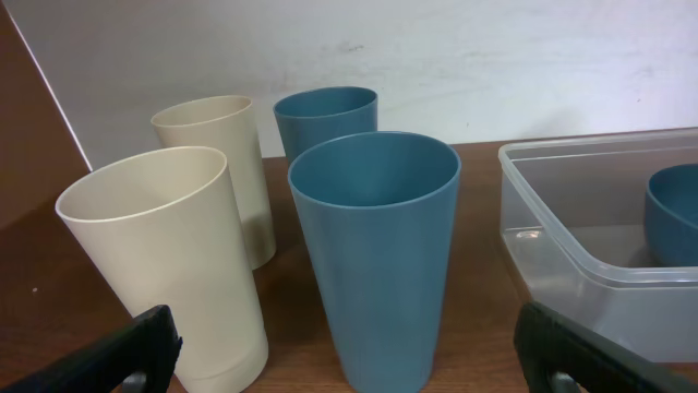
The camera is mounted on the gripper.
does the tool need to go right to center on the bowl located at (x=672, y=186)
Answer in JSON.
Answer: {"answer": true}
teleop check: sideways distance from claw to the container located at (x=575, y=180), in mm? Roughly is fine. Answer in JSON. Count right as positive.
Answer: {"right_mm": 227}
How deep is the container located at (x=575, y=180) relative to the fingertips, in the gripper's pointing direction, in mm? Roughly is fine. Answer in JSON.
Answer: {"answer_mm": 256}
Which way is the tall blue plastic cup located at (x=374, y=179) from the fingertips, left or right, and how far, in mm? Roughly is fine. Answer in JSON. Positive means right.
Answer: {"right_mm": 17}
The tall blue plastic cup located at (x=374, y=179) — how far ahead of the fingertips along the approach axis, in mm? Roughly is fine. Answer in JSON.
Answer: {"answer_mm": 151}
